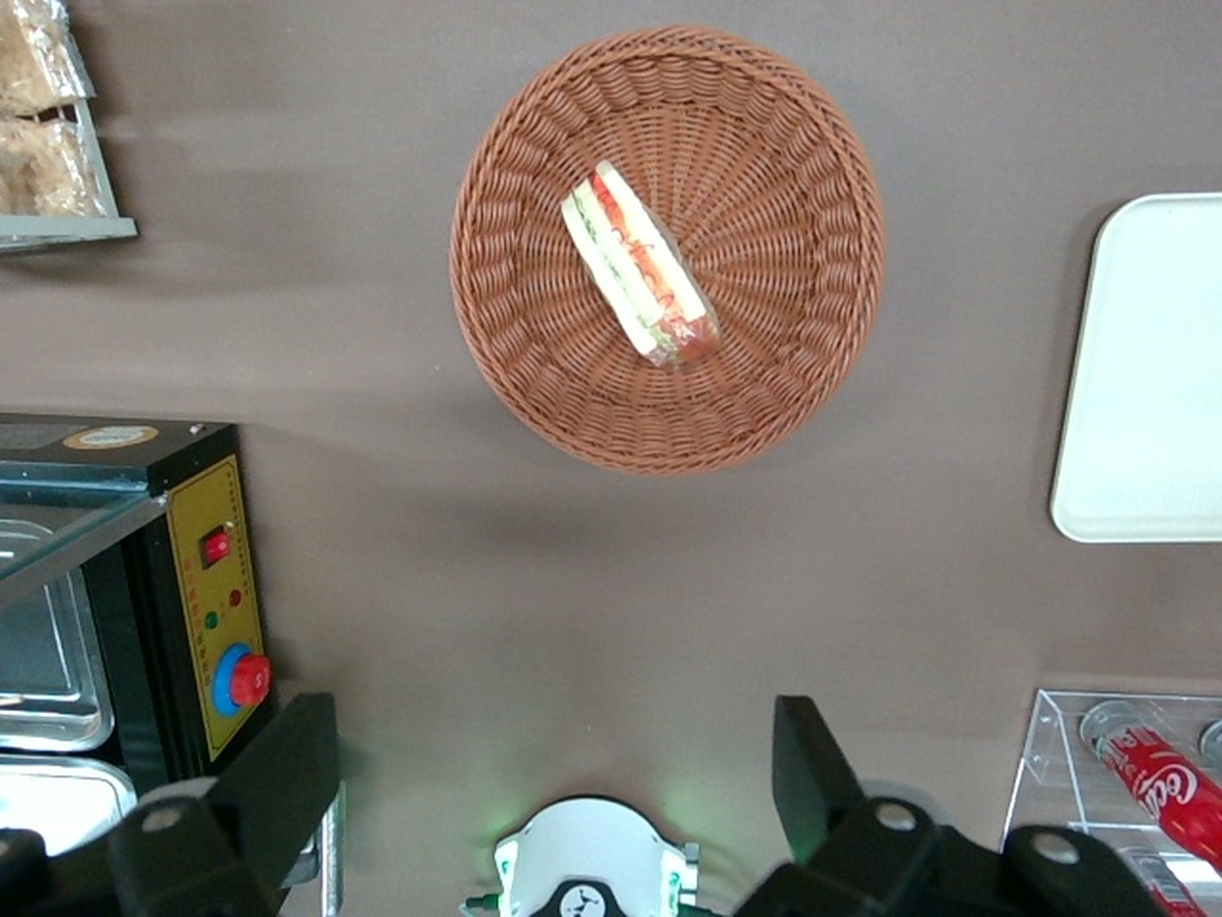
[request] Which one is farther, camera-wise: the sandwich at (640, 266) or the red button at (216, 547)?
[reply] The red button, I'd say.
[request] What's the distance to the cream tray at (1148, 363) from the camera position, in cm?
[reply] Looks like 55.8 cm.
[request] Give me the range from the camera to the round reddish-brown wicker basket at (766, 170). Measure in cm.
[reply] About 51.6 cm.
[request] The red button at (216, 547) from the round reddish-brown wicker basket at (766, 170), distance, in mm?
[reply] Straight line: 505 mm.
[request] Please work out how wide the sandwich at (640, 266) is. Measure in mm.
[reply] The sandwich at (640, 266): about 55 mm.
